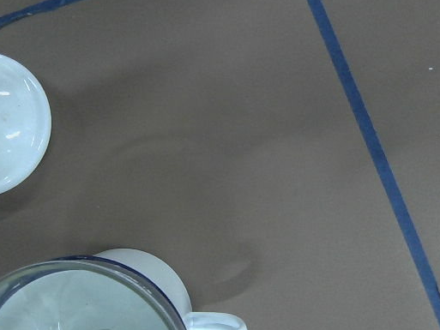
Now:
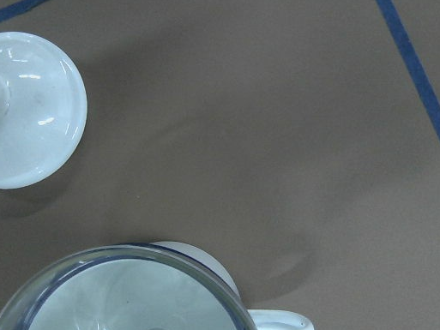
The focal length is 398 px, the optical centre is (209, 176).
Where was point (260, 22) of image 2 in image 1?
[214, 47]
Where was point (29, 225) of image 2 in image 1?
out of view
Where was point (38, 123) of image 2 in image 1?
[5, 136]
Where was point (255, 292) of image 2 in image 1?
[204, 295]
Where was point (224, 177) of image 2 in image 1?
[178, 189]
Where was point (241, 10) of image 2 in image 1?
[197, 35]
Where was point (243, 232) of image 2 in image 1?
[194, 241]
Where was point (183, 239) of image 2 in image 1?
[140, 246]
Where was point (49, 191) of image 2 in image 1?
[16, 200]
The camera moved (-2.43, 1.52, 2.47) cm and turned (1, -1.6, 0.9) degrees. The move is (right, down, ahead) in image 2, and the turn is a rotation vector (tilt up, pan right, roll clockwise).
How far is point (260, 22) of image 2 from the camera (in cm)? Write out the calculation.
In image 1: (214, 47)
Lens distortion: small
Without the rotation = (214, 47) rotated by (-1, 1.6, -0.9) degrees = (223, 54)
Parallax in x = 223 − 260 = -37 px
Pixels from centre = 223 − 209 = 14 px
Depth = (focal length × move right − pixels from centre × move ahead) / parallax = (398 × (-2.43) − 14 × 2.47) / (-37) = (-967.14 − 34.58) / (-37) = -1001.72 / (-37) = 27.1 cm
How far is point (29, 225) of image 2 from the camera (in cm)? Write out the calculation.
In image 1: out of view, so can't triangulate
Estimated depth ≈ 27.4 cm
